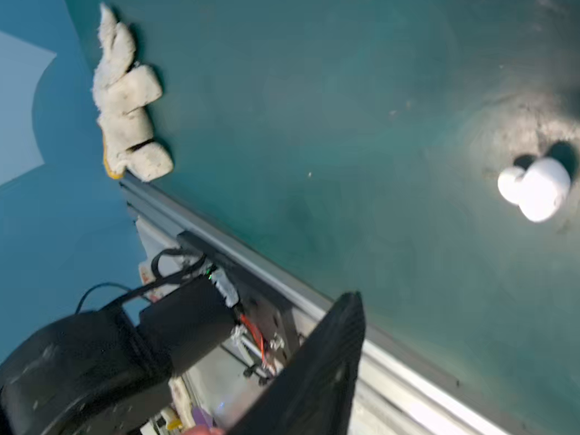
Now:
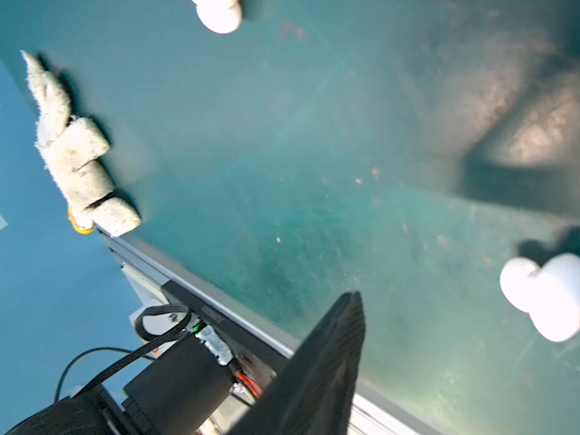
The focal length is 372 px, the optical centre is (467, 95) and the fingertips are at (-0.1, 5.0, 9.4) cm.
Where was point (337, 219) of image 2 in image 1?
[367, 153]
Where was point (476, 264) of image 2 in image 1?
[478, 177]
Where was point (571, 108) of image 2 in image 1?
[560, 47]
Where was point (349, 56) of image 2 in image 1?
[403, 10]
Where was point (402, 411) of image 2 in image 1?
[398, 343]
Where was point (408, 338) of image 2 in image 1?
[413, 260]
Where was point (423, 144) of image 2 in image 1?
[450, 79]
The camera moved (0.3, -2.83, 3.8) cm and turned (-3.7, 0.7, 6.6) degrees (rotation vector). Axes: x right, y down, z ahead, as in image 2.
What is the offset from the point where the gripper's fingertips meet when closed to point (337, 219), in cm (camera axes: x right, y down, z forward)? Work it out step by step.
In image 1: (367, 153)
Lens distortion: small
Without the rotation = (367, 153) rotated by (3.7, -0.7, -6.6) degrees = (369, 140)
Disparity in y = 140 - 219 = -79 px
Pixels from centre = 140 - 95 = 45 px
Depth = (focal length * move down - pixels from centre * move ahead) / disparity = (372 * (-2.83) - 45 * 3.8) / (-79) = (-1052.76 - 171) / (-79) = -1223.76 / (-79) = 15.5 cm
Right of the camera ≈ -5.4 cm
Down from the camera ≈ 4.8 cm
Offset = (right, down, depth) - fingertips = (-5.4, 4.8, 15.5) - (-0.1, 5.0, 9.4) = (-5.3, -0.2, 6.1) cm
Between the fingers? no
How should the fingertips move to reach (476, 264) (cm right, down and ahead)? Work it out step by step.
In image 1: (478, 177)
Lens distortion: small
Without the rotation = (478, 177) rotated by (3.7, -0.7, -6.6) degrees = (481, 151)
Disparity in y = 151 - 264 = -113 px
Pixels from centre = 151 - 95 = 56 px
Depth = (focal length * move down - pixels from centre * move ahead) / disparity = (372 * (-2.83) - 56 * 3.8) / (-113) = (-1052.76 - 212.8) / (-113) = -1265.56 / (-113) = 11.2 cm
Right of the camera ≈ 0.3 cm
Down from the camera ≈ 4.8 cm
Offset = (right, down, depth) - fingertips = (0.3, 4.8, 11.2) - (-0.1, 5.0, 9.4) = (0.4, -0.2, 1.8) cm
Between the fingers? no
